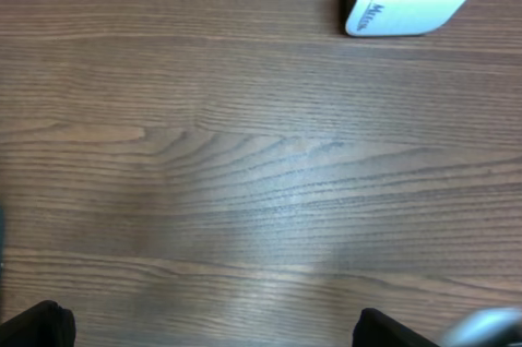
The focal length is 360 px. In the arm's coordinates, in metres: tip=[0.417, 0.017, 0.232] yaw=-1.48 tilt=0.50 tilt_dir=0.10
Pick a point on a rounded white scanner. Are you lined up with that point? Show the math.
Rounded white scanner: at (379, 18)
Spot straight below the gripper: (210, 244)
Offset right in the image: about 0.145 m
Offset up in the image: about 0.198 m
Image right, in the arm's axes = (cos(yaw), sin(yaw)) = (cos(-1.48), sin(-1.48)) = (0.091, -0.996)
Image up, in the arm's axes = (-sin(yaw), cos(yaw)) = (0.996, 0.091)
Move = offset right * image right + offset up * image up = 0.145 * (0.091, -0.996) + 0.198 * (0.996, 0.091) = (0.210, -0.126) m
Goal = tip + move = (0.417, 0.017) + (0.210, -0.126) = (0.627, -0.109) m
Distance to move = sqrt(0.210^2 + (-0.126)^2) = 0.245 m
Lined up (within 0.02 m)? 0.245 >= 0.02, so no
